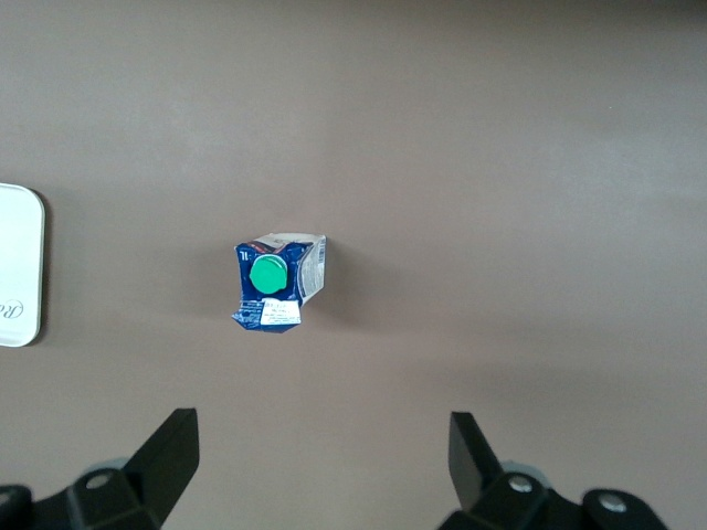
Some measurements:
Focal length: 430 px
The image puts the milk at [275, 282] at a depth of 0.365 m.
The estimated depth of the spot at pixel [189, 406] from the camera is 0.601 m.
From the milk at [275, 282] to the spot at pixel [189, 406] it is 0.343 m.
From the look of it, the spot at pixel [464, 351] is 0.584 m from the camera.
